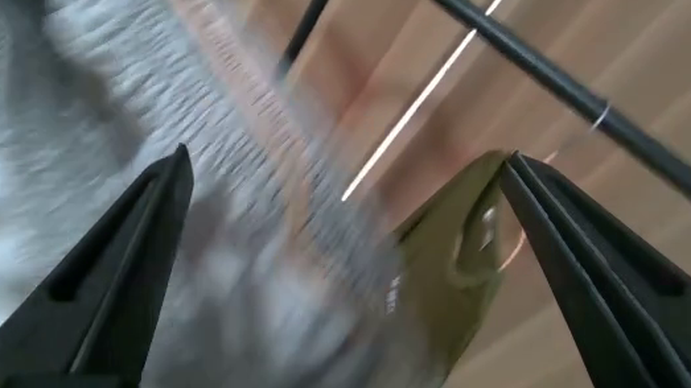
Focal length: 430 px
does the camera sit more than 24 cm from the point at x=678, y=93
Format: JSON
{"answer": true}
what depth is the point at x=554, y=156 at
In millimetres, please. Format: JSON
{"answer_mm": 620}
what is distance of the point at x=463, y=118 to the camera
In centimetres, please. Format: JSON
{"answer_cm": 67.4}
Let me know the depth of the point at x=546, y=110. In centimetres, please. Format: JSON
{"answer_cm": 60.4}
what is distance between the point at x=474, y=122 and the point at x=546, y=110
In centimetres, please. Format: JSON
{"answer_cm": 10.1}
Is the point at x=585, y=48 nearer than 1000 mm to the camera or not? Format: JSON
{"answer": true}
